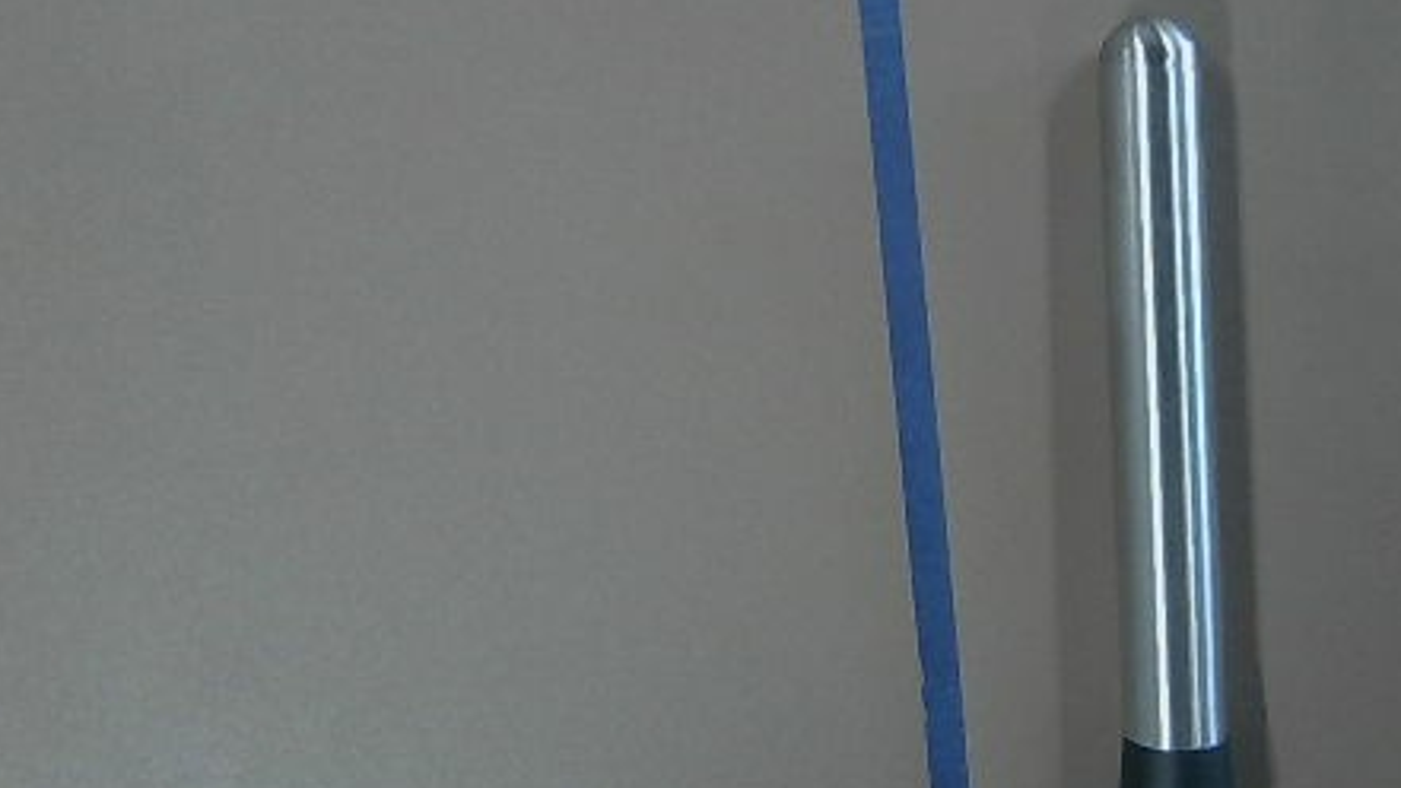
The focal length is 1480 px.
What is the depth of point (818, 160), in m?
0.36
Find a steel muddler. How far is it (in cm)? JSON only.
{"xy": [1177, 436], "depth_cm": 36.0}
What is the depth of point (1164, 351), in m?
0.36
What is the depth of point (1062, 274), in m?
0.36
